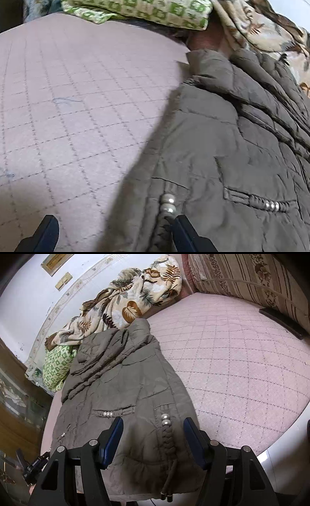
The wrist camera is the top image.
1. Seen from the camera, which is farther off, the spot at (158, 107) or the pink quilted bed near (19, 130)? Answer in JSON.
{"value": "spot at (158, 107)"}
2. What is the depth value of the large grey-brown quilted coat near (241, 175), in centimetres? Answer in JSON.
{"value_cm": 19.5}
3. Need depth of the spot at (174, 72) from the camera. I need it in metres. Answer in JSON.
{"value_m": 0.430}
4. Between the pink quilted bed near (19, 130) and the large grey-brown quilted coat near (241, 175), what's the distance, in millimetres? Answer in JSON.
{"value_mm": 241}
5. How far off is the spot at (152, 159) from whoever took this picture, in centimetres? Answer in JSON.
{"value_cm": 17.4}
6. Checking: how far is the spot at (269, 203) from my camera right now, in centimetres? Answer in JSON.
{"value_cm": 18.4}
